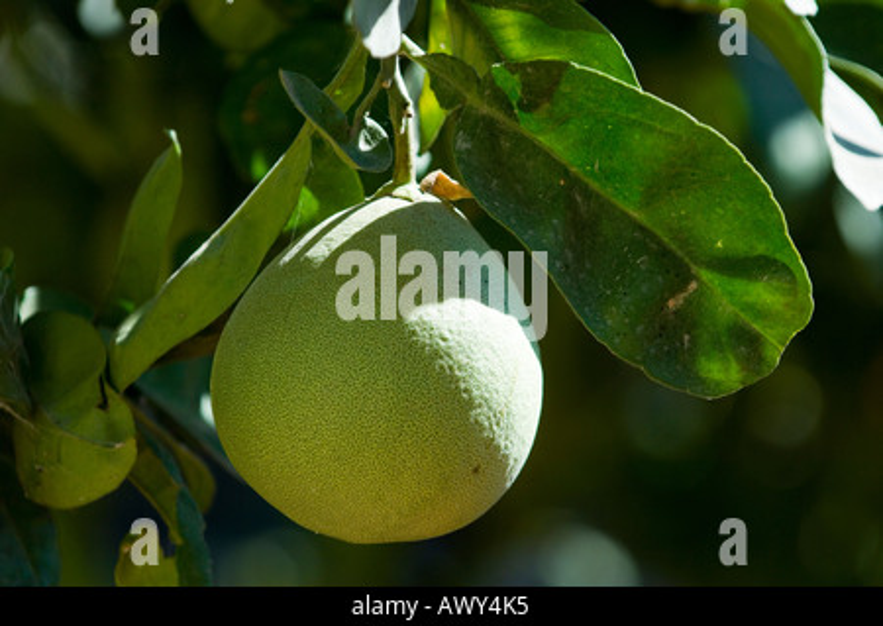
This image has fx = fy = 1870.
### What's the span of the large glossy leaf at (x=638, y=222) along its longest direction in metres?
Looks like 0.150 m.

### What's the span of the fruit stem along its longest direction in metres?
Looks like 0.043 m.

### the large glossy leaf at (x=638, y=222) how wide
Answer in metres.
Looks like 0.071 m.

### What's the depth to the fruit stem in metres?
Depth: 0.617 m.

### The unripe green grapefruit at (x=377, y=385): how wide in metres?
Roughly 0.099 m.

